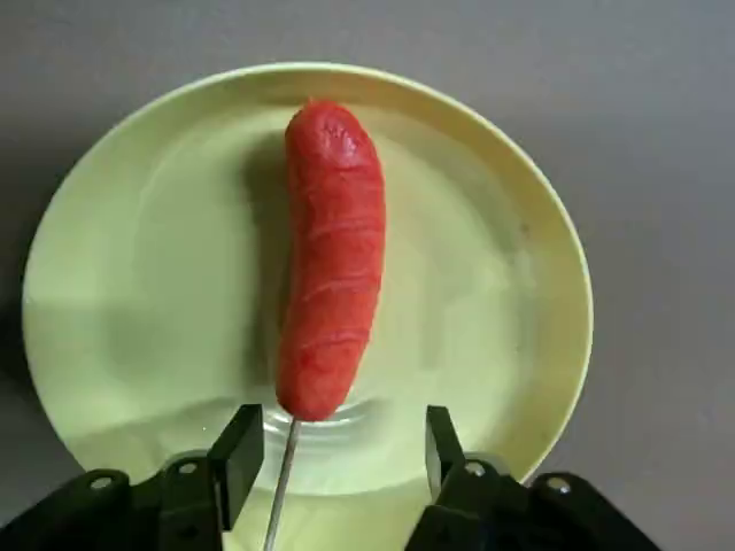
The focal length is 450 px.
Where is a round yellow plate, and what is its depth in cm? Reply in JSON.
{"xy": [156, 272], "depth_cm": 14.8}
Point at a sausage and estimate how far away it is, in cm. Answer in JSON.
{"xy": [335, 172], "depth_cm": 12.1}
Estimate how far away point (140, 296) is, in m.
0.15
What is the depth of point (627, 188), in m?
0.15
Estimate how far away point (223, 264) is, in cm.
15.0
